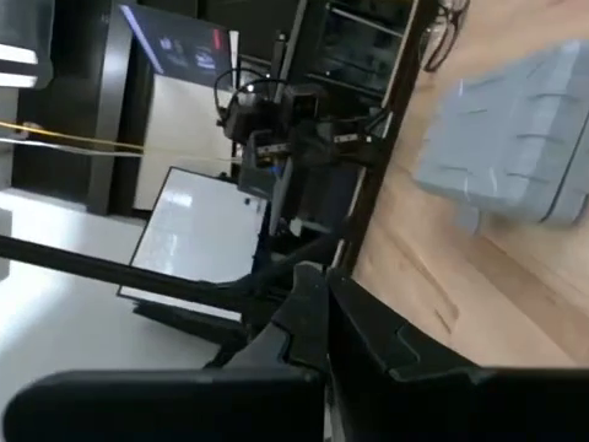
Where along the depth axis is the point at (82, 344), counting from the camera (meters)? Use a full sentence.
In camera coordinates, the point at (82, 344) has a depth of 2.24 m.
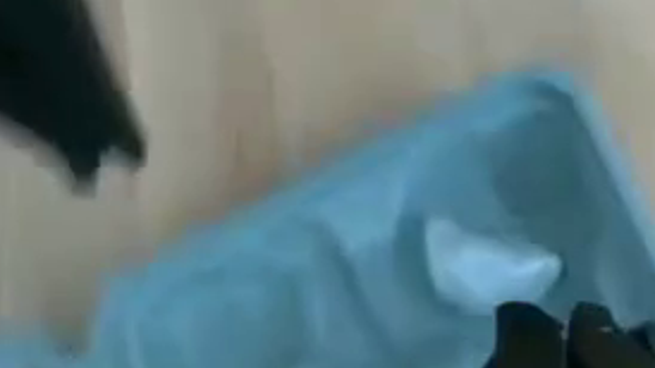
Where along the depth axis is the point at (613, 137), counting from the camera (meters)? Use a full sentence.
In camera coordinates, the point at (613, 137) has a depth of 0.16 m.
